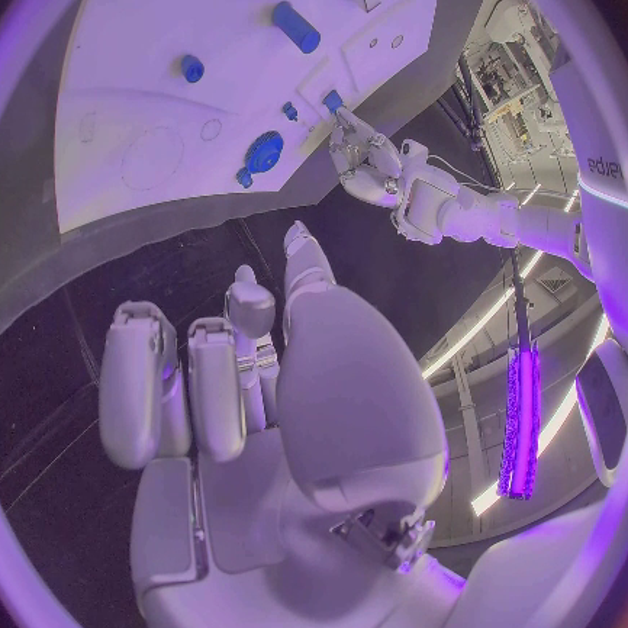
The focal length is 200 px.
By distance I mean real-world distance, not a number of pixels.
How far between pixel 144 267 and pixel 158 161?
627 millimetres

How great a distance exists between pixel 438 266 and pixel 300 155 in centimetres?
87.9

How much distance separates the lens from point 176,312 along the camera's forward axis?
628 millimetres

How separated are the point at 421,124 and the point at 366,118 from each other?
0.395 m

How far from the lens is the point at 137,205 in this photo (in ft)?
0.479

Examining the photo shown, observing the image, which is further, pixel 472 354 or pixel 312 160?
pixel 472 354

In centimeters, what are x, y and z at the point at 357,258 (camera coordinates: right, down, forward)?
(21.1, -21.1, 91.7)

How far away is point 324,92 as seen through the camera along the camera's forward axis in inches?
7.71

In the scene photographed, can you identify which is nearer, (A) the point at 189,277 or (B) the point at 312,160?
(B) the point at 312,160

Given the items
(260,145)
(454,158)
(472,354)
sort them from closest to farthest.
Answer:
1. (260,145)
2. (454,158)
3. (472,354)

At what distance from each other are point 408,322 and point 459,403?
204.7 centimetres

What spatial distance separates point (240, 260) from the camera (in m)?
0.895

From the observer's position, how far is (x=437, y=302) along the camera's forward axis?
97.4cm

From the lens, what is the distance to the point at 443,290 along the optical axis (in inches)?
37.48

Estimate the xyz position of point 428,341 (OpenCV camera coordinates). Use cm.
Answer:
(68.8, 13.3, 106.2)

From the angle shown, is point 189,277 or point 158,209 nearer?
point 158,209

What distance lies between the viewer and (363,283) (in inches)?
37.44

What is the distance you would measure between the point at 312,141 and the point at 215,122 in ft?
0.717

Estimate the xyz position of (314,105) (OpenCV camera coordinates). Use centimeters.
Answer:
(0.4, -22.9, 20.9)

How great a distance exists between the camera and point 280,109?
0.190 meters

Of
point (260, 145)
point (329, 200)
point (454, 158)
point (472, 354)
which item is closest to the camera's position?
point (260, 145)

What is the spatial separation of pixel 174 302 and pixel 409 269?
1058 millimetres

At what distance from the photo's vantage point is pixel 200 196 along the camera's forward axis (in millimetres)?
229
